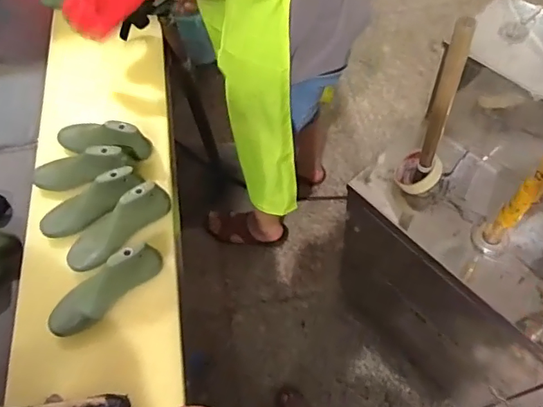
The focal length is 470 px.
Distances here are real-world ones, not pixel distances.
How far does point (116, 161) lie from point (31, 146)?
300 mm

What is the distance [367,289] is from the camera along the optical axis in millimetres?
1415

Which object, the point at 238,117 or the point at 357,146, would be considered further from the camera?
the point at 357,146

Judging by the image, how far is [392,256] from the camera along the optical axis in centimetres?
137.8

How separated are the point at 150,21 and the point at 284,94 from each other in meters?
0.40

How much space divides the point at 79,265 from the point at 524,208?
2.346ft

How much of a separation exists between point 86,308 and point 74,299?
24 millimetres

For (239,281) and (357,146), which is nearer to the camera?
(239,281)

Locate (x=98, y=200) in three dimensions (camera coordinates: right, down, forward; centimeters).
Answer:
(-29.8, -0.5, 81.5)

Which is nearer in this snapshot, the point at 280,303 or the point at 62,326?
the point at 62,326

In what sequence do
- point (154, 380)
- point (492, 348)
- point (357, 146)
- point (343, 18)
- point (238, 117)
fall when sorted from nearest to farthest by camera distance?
point (154, 380)
point (343, 18)
point (238, 117)
point (492, 348)
point (357, 146)

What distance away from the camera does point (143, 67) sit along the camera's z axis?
1047 mm

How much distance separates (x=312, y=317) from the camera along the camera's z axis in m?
1.46

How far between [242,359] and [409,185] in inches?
33.33

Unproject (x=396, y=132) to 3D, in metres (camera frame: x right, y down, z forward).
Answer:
(0.495, -0.281, 1.826)

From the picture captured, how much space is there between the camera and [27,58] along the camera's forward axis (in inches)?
54.82

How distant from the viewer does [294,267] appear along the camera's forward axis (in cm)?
157.5

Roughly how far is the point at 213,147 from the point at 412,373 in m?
0.90

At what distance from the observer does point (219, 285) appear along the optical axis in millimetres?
1503

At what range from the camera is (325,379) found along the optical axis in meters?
1.39

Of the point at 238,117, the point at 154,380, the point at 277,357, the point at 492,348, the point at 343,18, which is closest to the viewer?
the point at 154,380

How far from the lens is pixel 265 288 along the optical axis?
59.86 inches

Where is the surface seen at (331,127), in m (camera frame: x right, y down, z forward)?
(0.245, -0.309, 1.876)
